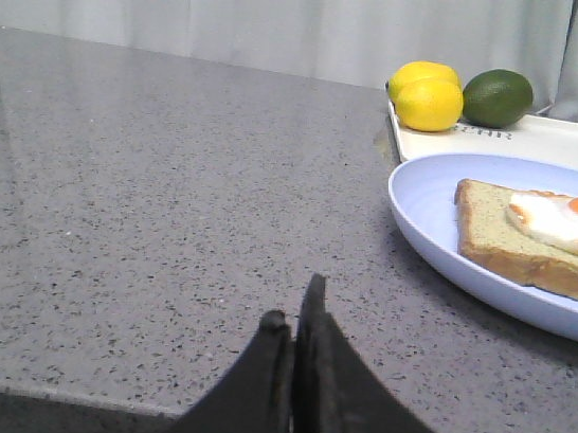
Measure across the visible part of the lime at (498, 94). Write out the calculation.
Real size ≈ 6.5 cm
Edges: (498, 69), (498, 127)
Apparent size = 127 - 69 = 58 px
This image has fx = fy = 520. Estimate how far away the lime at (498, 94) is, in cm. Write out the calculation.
Distance = focal length * real size / apparent size = 520 * 6.5 / 58 = 58.3 cm
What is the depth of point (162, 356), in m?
0.210
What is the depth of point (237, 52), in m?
0.744
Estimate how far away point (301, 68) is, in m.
0.751
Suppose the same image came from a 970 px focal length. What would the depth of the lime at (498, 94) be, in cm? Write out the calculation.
Distance = focal length * real size / apparent size = 970 * 6.5 / 58 = 108.7 cm
